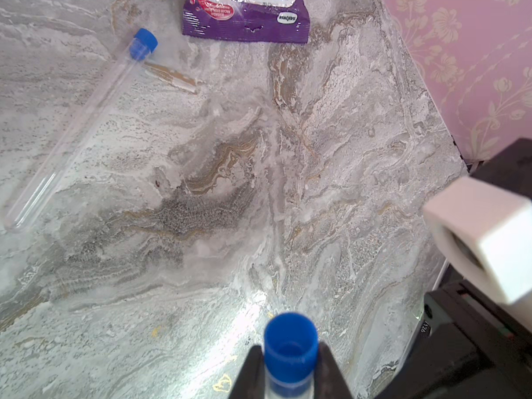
Prompt: I need the width of the blue cap at (291, 331). Report lengths in cm. Tell me briefly.
Response: 1.5 centimetres

Prompt: Range to the blue cap at (291, 331)? Report lengths in cm. Answer in a sentence.
Response: Its depth is about 8.6 centimetres.

Prompt: In the actual world, the tube at (39, 189) is how far from the purple candy bag at (245, 4)? Report lengths in cm. Tell me briefly.
Response: Looks like 21.3 centimetres.

Prompt: Which of these is closer to the viewer: the tube at (39, 189) or the purple candy bag? Tell me briefly.
Response: the tube

